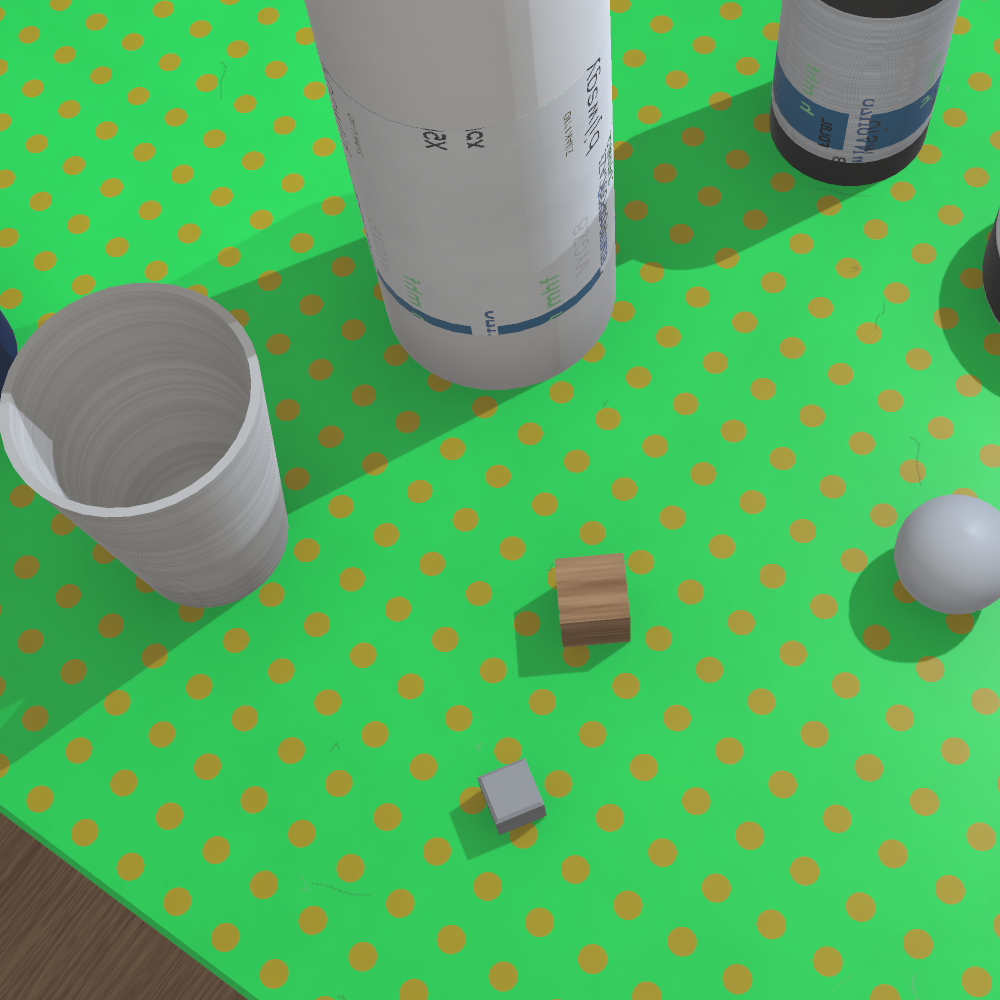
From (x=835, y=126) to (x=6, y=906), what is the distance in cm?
86.9

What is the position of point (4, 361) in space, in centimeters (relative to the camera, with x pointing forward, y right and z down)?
(61.7, -18.4, -5.1)

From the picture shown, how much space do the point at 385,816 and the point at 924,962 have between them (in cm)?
17.7

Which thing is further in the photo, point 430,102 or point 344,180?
point 344,180

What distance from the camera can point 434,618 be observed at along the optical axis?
22.75 inches

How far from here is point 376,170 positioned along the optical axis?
508 millimetres

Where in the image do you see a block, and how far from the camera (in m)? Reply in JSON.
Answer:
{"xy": [512, 796], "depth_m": 0.532}

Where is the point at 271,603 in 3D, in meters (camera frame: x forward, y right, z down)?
(0.585, -0.080, 0.036)

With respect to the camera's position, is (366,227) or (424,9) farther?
(366,227)

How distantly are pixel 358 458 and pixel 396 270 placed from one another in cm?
7.8

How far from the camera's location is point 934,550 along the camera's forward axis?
536 mm

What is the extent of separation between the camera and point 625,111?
66.2 centimetres

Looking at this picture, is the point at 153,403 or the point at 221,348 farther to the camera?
the point at 153,403

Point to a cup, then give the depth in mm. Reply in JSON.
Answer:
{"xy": [148, 434], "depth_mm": 578}

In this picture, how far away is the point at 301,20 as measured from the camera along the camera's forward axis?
0.694 m

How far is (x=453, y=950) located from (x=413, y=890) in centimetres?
2.3

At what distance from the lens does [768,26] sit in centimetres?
67.4

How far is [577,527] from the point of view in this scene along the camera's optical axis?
0.588 meters

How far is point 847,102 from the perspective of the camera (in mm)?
595
